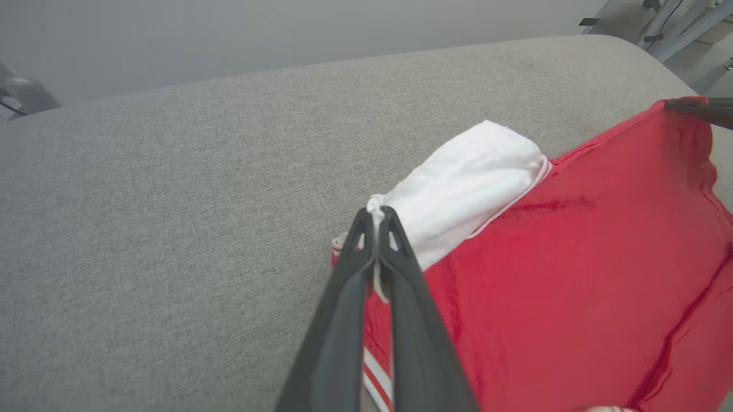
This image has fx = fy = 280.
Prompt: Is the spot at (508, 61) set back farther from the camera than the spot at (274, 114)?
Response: yes

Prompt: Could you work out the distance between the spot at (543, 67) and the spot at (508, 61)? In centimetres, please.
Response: 5.1cm

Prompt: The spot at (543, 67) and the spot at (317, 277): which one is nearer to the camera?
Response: the spot at (317, 277)

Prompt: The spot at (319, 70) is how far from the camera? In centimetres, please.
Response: 29.6cm

